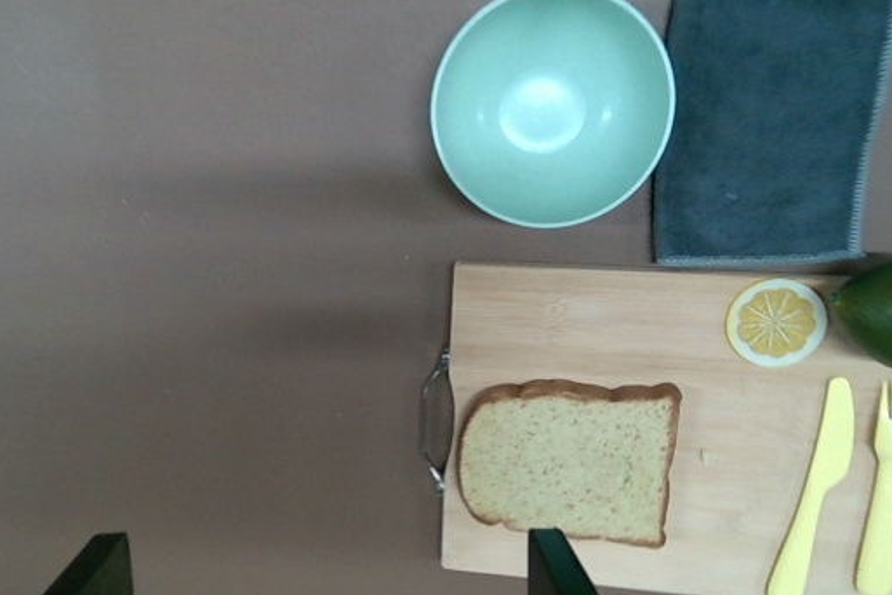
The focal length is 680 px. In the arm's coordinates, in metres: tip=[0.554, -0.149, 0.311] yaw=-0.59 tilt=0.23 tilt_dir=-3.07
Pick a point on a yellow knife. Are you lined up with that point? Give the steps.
Yellow knife: pixel (812, 491)
Where the gripper would land: (436, 267)
Error right in the picture: about 0.256 m
Error up in the picture: about -0.146 m
Picture right, in the arm's axes = (cos(yaw), sin(yaw)) = (cos(-0.59), sin(-0.59)) = (0.831, -0.556)
Picture up, in the arm's axes = (-sin(yaw), cos(yaw)) = (0.556, 0.831)
Move = error right * picture right + error up * picture up = 0.256 * (0.831, -0.556) + (-0.146) * (0.556, 0.831) = (0.132, -0.264) m
New position = tip + move = (0.554, -0.149) + (0.132, -0.264) = (0.686, -0.413) m
Distance to move = sqrt(0.132^2 + (-0.264)^2) = 0.295 m
Lined up (within 0.02 m)? 0.295 >= 0.02, so no
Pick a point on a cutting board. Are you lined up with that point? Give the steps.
Cutting board: pixel (597, 319)
Where the gripper would land: (436, 267)
Error right in the picture: about 0.107 m
Error up in the picture: about -0.031 m
Picture right, in the arm's axes = (cos(yaw), sin(yaw)) = (cos(-0.59), sin(-0.59)) = (0.831, -0.556)
Picture up, in the arm's axes = (-sin(yaw), cos(yaw)) = (0.556, 0.831)
Move = error right * picture right + error up * picture up = 0.107 * (0.831, -0.556) + (-0.031) * (0.556, 0.831) = (0.072, -0.085) m
New position = tip + move = (0.554, -0.149) + (0.072, -0.085) = (0.626, -0.234) m
Distance to move = sqrt(0.072^2 + (-0.085)^2) = 0.111 m
Lined up (within 0.02 m)? 0.111 >= 0.02, so no
